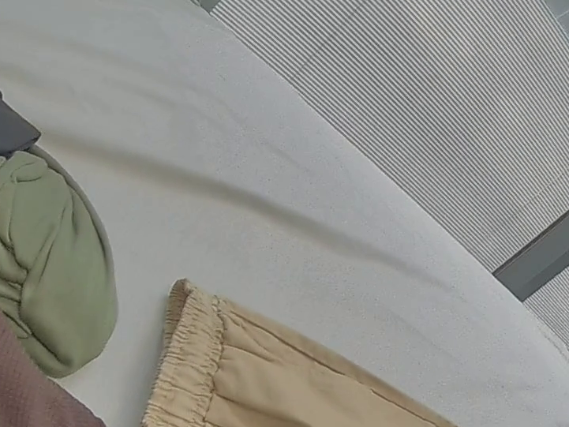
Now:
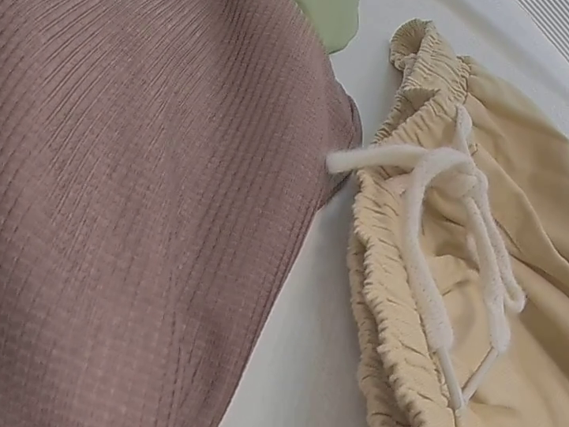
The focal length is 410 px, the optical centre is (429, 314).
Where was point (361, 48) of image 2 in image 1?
[128, 326]
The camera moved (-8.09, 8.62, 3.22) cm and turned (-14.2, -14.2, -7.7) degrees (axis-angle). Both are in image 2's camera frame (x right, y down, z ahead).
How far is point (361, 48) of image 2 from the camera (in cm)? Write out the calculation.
Match in image 1: (128, 326)
Lens distortion: too large to triangulate
Estimated depth: about 20.7 cm
